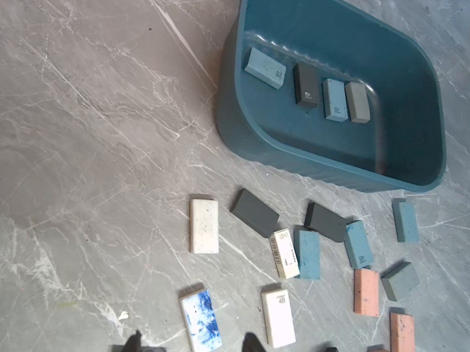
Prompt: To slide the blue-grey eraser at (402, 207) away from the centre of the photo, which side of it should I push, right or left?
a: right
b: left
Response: b: left

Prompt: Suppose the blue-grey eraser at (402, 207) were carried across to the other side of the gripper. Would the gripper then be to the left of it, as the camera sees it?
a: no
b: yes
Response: a: no

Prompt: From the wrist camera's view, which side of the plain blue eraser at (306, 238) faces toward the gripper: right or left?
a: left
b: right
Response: a: left

